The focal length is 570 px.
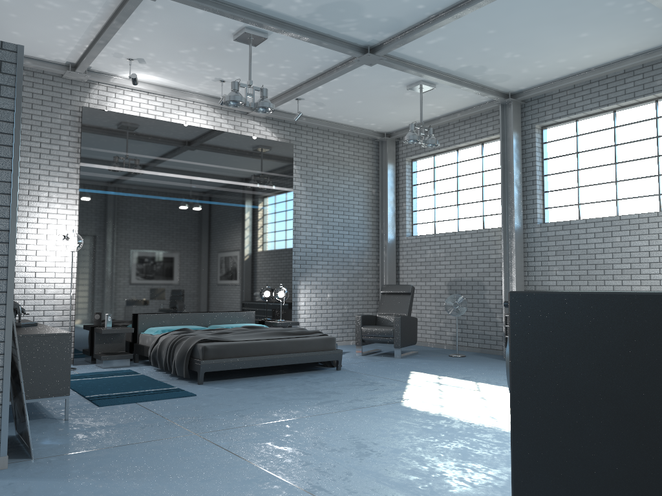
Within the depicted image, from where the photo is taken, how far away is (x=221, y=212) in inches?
352

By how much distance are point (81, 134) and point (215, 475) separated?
6.03 metres

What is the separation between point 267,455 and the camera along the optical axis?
3570 mm

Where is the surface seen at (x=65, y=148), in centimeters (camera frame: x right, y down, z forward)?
(-360, -136, 779)

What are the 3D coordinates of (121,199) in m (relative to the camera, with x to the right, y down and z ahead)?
(-2.94, -0.68, 8.05)

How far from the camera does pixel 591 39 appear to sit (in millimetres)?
6795

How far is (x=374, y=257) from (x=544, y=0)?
19.4ft

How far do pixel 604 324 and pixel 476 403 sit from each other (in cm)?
494

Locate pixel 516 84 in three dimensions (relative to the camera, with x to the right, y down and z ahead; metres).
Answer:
(2.69, -2.38, 8.31)

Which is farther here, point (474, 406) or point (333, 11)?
point (333, 11)

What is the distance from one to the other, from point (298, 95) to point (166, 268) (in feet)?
10.5

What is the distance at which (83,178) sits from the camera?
7754mm

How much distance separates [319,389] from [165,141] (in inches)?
181

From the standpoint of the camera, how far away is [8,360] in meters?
3.33

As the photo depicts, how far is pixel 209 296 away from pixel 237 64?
343cm

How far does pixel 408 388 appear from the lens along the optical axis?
5.97 m

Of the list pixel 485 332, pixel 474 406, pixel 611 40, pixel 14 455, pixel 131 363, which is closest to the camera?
pixel 14 455

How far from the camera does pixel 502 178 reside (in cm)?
872

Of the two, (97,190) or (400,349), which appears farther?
(400,349)

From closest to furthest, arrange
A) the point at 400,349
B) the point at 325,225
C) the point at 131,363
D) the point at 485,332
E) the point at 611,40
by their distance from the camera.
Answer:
1. the point at 611,40
2. the point at 131,363
3. the point at 400,349
4. the point at 485,332
5. the point at 325,225

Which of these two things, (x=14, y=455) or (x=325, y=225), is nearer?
(x=14, y=455)

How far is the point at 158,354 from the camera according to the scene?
22.7 ft

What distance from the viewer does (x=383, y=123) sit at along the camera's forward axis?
10.3m
